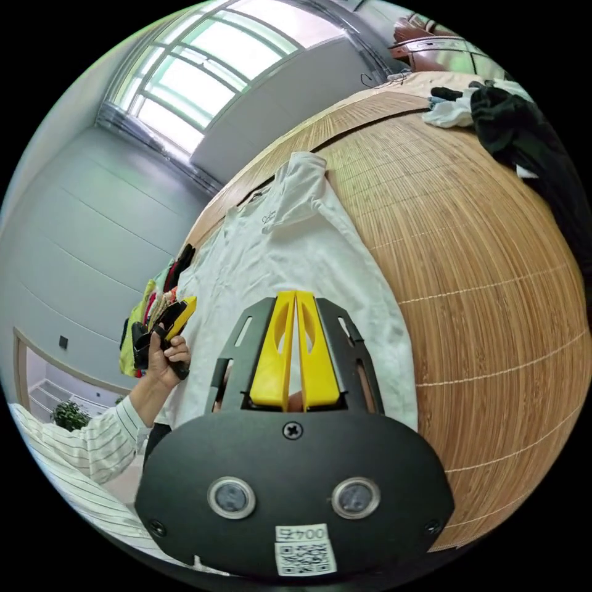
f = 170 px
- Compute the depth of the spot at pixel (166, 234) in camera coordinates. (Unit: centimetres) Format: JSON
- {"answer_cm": 179.1}
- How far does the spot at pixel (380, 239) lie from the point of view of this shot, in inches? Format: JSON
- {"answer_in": 7.7}
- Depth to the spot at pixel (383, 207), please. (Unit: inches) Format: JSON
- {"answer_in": 8.2}
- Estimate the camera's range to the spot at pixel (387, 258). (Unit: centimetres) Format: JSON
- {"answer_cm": 18.0}
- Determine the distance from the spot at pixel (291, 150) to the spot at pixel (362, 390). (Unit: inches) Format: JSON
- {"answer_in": 34.8}
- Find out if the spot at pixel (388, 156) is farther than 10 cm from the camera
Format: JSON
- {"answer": true}
